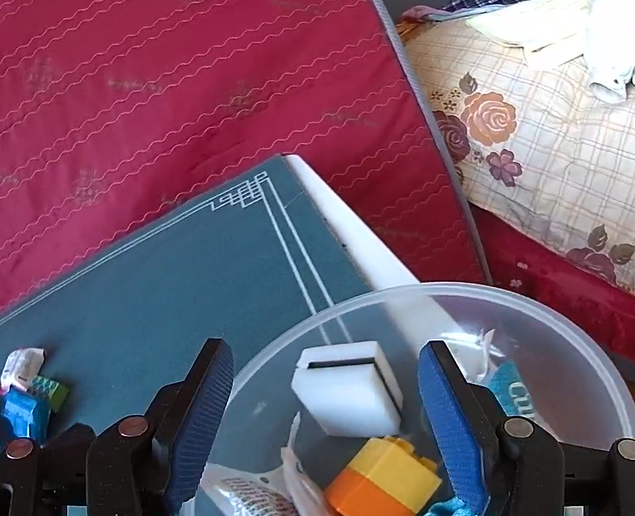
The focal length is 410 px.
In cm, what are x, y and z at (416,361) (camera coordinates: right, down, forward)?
(6.1, 6.5, 24.2)

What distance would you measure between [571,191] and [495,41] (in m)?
0.414

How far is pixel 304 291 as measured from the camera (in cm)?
33.3

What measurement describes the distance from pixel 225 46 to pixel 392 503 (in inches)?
27.11

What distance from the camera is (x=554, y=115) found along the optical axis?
711 millimetres

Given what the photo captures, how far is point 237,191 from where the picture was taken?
534 mm

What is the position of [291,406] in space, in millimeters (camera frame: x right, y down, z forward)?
(-17, 93, 242)

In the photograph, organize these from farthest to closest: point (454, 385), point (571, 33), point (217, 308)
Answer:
1. point (571, 33)
2. point (217, 308)
3. point (454, 385)

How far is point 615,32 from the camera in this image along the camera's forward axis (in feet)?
1.791

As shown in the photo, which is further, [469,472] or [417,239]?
[417,239]

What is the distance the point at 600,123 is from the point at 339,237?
25.70 inches

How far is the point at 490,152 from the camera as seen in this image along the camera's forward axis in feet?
2.617

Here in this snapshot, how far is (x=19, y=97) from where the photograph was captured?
0.542 m

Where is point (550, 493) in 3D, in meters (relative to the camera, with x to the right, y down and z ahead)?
(0.041, 0.042, 0.054)

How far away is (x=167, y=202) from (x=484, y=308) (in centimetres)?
57.7

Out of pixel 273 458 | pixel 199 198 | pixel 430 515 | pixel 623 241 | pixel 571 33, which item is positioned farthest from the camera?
pixel 571 33

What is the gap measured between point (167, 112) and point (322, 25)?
0.317 metres

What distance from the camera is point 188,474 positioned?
7.6 cm

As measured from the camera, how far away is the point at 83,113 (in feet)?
1.939

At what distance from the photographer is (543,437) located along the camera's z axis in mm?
69

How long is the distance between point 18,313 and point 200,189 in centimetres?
38.2

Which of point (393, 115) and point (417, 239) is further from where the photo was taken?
point (417, 239)

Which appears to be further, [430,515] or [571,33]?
[571,33]
